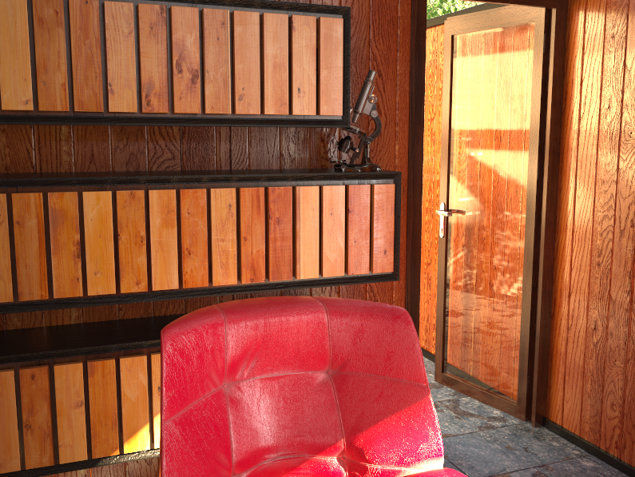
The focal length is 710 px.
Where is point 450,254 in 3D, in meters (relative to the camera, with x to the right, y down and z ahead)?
(0.70, 0.08, 3.67)

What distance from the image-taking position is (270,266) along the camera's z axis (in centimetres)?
233

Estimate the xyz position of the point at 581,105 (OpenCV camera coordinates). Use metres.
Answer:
(1.10, -0.56, 2.93)

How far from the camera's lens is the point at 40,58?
200 centimetres

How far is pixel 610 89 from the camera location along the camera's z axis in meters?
2.77

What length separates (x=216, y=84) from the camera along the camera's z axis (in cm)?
218

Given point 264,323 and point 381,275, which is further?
point 381,275

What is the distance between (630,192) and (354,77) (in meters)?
1.16

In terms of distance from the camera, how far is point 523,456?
9.64ft

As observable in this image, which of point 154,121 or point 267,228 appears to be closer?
point 154,121

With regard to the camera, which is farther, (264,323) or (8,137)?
(8,137)

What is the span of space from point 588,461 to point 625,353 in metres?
0.49

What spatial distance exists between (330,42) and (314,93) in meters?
0.17

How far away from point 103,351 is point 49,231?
15.8 inches

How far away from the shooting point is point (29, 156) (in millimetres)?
2317

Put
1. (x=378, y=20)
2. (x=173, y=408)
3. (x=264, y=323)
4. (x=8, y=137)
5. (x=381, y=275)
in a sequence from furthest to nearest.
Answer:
1. (x=378, y=20)
2. (x=381, y=275)
3. (x=8, y=137)
4. (x=264, y=323)
5. (x=173, y=408)

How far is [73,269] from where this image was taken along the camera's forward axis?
2108 mm

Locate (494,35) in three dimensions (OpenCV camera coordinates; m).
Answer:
(0.83, -0.95, 3.30)

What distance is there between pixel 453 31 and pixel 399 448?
8.34 feet

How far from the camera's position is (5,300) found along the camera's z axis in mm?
2055

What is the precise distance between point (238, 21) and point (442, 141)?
1725 millimetres

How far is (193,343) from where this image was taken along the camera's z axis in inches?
56.3

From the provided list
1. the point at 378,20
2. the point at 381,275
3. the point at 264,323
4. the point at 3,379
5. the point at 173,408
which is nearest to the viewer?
the point at 173,408
